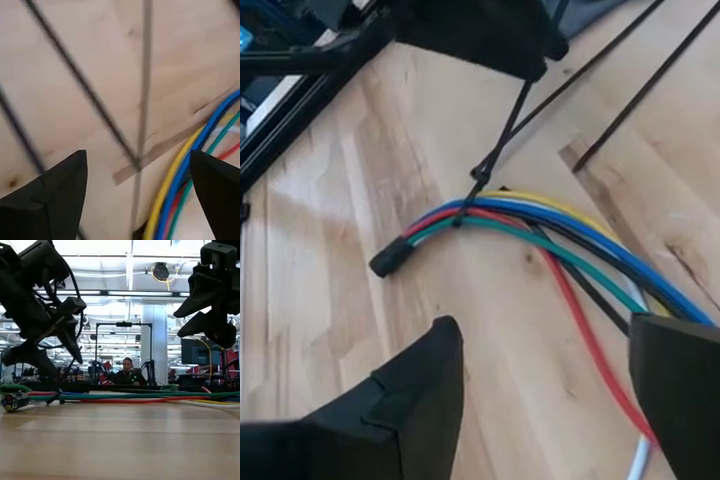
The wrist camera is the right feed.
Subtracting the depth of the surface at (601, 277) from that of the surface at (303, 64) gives 30 centimeters.
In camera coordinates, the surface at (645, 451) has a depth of 20 centimeters.
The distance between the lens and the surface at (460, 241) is 33 centimeters.
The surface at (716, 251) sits 21 centimeters from the camera.
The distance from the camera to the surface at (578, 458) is 21 centimeters.
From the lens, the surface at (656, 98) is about 27 centimeters away.
